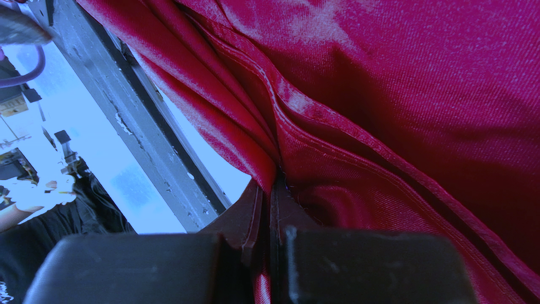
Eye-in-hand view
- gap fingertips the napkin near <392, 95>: 8.2 cm.
